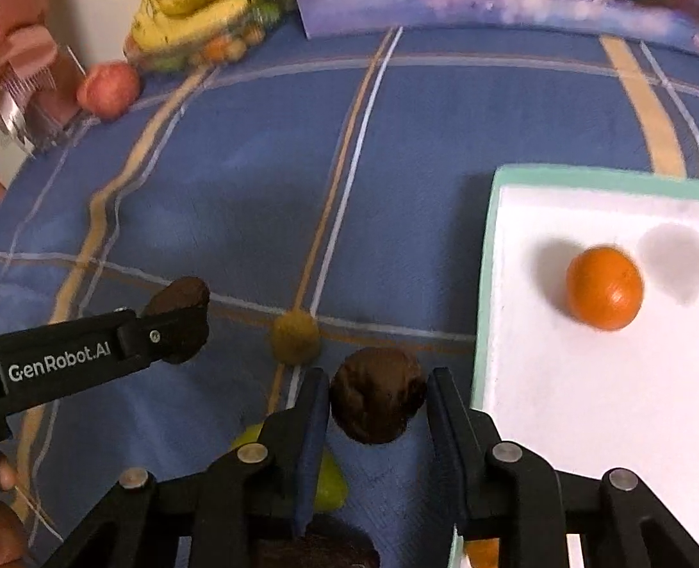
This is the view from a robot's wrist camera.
nearer of the surface at (664, 485) and the surface at (633, 246) - The surface at (664, 485).
the surface at (478, 363) depth value - 14 cm.
greater camera distance (the surface at (45, 230), the surface at (639, 109)) - The surface at (45, 230).
straight-line distance the surface at (478, 363) to the surface at (45, 230) - 44 cm.
the surface at (342, 336) depth from viewpoint - 19 cm.
distance from camera to the surface at (535, 127) - 21 cm.
straight-line distance the surface at (639, 109) to the surface at (664, 485) - 24 cm.
